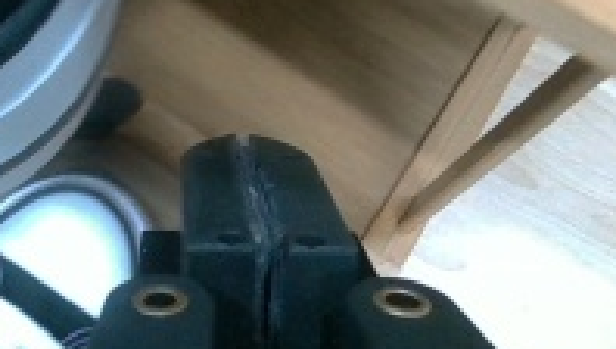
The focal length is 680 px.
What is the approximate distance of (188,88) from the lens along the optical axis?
1.052 ft

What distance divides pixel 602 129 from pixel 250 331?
330mm

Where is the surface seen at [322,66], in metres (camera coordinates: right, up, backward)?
(0.006, 0.053, -0.341)

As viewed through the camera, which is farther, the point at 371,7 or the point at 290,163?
the point at 371,7

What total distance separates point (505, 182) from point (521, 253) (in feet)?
0.12

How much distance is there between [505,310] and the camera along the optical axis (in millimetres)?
322

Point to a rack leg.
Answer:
(477,132)

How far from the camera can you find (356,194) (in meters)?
0.32

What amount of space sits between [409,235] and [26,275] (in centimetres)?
16.6

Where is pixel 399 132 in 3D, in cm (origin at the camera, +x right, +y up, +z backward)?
(4.2, 2.0, -33.6)

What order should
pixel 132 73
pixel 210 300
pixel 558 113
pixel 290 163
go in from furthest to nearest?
pixel 132 73 → pixel 558 113 → pixel 290 163 → pixel 210 300

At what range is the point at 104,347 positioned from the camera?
0.210 feet

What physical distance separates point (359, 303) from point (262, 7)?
0.953 ft

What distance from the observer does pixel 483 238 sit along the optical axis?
333 millimetres

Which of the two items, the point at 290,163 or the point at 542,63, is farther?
the point at 542,63

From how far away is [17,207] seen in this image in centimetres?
23.6

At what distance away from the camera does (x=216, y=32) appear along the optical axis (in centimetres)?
33.6

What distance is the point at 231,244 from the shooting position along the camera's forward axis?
8.2 centimetres
